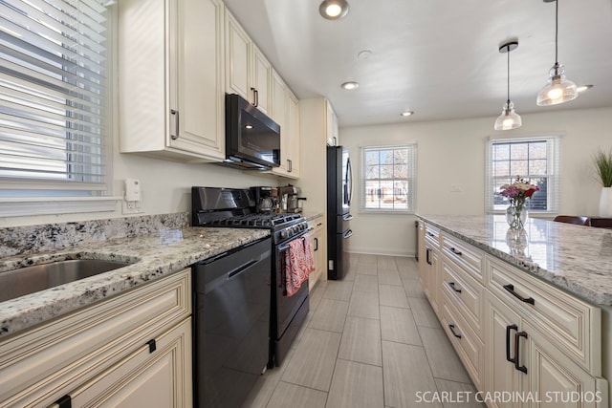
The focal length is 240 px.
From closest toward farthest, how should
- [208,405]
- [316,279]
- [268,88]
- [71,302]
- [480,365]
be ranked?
[71,302] → [208,405] → [480,365] → [268,88] → [316,279]

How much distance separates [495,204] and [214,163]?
178 inches

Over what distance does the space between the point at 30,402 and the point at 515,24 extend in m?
3.11

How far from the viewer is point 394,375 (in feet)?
4.84

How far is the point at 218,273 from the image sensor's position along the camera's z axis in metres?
0.96

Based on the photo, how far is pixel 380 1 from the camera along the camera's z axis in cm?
161

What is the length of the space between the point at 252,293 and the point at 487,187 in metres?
4.46

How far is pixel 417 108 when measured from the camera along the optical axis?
3.66 metres

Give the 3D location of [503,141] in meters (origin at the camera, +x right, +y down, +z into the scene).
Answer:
(3.33, -1.05, 4.02)

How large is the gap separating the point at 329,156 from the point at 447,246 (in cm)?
183

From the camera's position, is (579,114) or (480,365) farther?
(579,114)

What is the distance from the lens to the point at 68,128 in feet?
3.51

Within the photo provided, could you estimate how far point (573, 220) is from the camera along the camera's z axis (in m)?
2.96

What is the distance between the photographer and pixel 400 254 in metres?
4.41

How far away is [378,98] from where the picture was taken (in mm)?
3307

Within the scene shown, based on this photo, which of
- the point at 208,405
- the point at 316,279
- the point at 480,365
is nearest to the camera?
the point at 208,405

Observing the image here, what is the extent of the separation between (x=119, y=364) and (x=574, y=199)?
18.8 feet

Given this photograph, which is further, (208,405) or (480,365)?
(480,365)

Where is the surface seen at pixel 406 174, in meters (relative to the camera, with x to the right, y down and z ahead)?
(1.88, -0.55, 4.45)

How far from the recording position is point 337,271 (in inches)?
123

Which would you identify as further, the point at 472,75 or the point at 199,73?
the point at 472,75

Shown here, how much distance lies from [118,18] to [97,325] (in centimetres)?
151

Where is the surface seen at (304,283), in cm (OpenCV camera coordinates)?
(-1, 69, 207)
